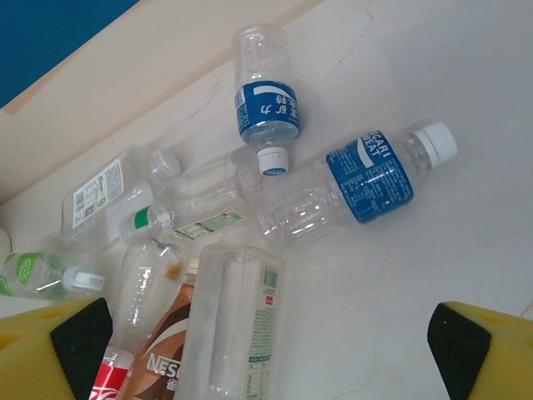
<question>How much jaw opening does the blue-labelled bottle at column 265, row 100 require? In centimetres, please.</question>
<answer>6.2 cm</answer>
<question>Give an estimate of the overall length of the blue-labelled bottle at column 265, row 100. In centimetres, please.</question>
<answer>16.3 cm</answer>
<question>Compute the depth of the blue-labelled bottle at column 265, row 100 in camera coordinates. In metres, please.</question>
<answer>0.321 m</answer>
